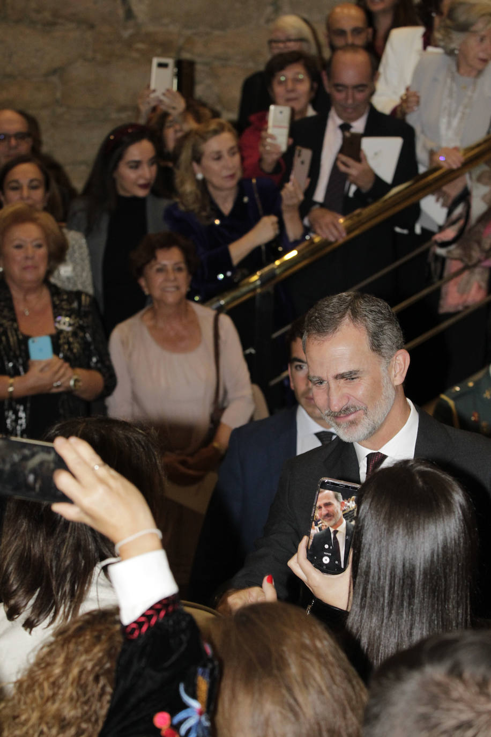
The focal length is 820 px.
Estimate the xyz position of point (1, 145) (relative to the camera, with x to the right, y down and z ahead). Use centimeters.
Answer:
(-124, -113, 417)

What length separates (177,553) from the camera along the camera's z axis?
3.17 meters

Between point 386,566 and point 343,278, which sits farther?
point 343,278

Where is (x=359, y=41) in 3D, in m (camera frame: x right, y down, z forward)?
(0.58, -1.66, 4.17)

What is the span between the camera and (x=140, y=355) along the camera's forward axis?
3.41m

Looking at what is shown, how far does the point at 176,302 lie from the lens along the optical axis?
346cm

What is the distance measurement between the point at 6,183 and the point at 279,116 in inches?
52.7

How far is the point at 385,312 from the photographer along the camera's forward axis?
1953 mm

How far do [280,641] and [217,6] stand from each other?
5.18 meters

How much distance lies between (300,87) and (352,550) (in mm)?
3332

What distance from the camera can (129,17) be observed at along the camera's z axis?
5.42 meters

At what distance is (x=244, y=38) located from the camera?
5527 millimetres

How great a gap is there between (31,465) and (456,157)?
283cm

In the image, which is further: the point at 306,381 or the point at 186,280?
the point at 186,280

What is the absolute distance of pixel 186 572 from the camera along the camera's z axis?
10.3 feet

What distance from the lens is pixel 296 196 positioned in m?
3.82

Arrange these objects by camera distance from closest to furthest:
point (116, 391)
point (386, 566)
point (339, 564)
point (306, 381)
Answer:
point (386, 566), point (339, 564), point (306, 381), point (116, 391)

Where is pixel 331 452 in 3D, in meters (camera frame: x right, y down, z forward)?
(0.21, 0.21, 2.01)

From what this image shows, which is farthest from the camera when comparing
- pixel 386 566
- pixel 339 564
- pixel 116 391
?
pixel 116 391

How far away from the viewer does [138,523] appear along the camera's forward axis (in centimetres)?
107

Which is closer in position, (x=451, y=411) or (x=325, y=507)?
(x=325, y=507)

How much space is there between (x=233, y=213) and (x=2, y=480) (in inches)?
113

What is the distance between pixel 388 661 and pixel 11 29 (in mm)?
5229
